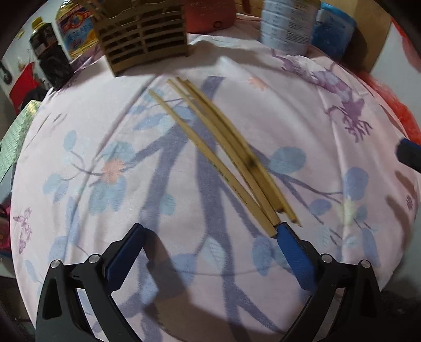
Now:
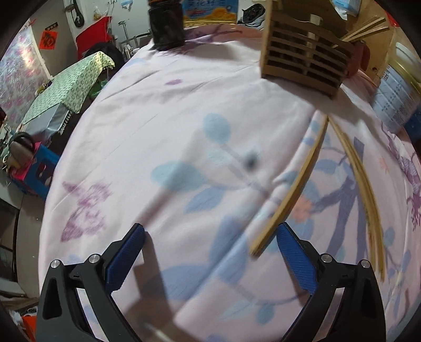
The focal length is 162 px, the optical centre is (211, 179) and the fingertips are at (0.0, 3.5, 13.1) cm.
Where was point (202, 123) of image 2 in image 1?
[64, 140]
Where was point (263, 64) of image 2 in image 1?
[110, 66]
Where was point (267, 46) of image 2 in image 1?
[104, 51]
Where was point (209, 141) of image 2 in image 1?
[65, 150]
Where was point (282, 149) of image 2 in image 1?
[107, 129]
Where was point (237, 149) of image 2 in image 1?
[79, 147]
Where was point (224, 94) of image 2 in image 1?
[81, 109]
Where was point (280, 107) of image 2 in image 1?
[118, 94]
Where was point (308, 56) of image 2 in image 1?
[140, 36]
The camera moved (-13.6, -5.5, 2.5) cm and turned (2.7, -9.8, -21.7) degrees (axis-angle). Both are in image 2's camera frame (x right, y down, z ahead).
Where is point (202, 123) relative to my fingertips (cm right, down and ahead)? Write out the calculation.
Match in image 1: (64, 140)
Lens distortion: too large to triangulate
Depth ≈ 16.1 cm
Right of the camera ≈ -0.9 cm
Down from the camera ≈ -5.8 cm
Offset = (right, down, depth) - fingertips = (-0.9, -5.8, 16.1) - (0.0, 3.5, 13.1) = (-0.9, -9.3, 3.0) cm
Between the fingers? no
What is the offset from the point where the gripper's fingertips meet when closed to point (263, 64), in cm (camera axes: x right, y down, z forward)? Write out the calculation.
Match in image 1: (110, 66)
Lens distortion: too large to triangulate
Depth ≈ 19.1 cm
Right of the camera ≈ 7.8 cm
Down from the camera ≈ -17.3 cm
Offset = (right, down, depth) - fingertips = (7.8, -17.3, 19.1) - (0.0, 3.5, 13.1) = (7.8, -20.8, 6.0) cm
Between the fingers? no
